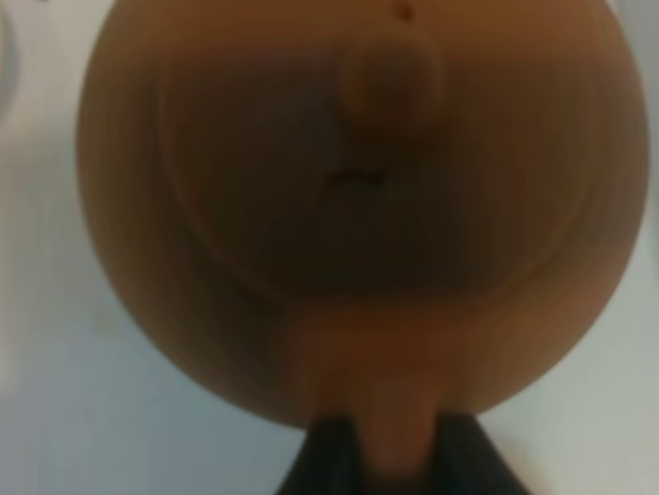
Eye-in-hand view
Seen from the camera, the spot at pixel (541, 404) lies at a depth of 14.4 inches.
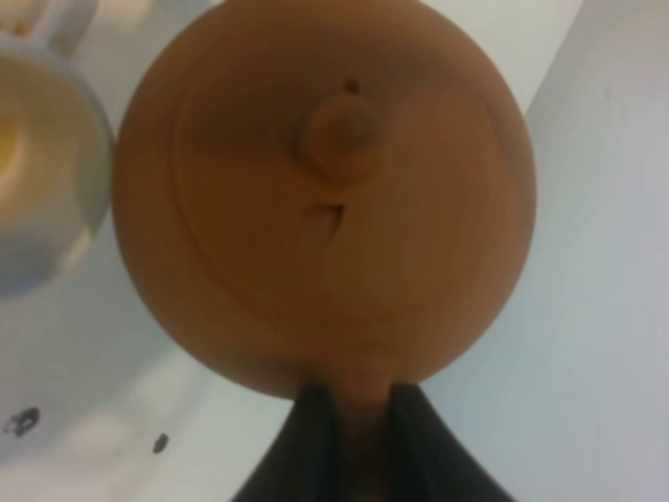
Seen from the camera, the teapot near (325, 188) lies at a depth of 4.9 inches.
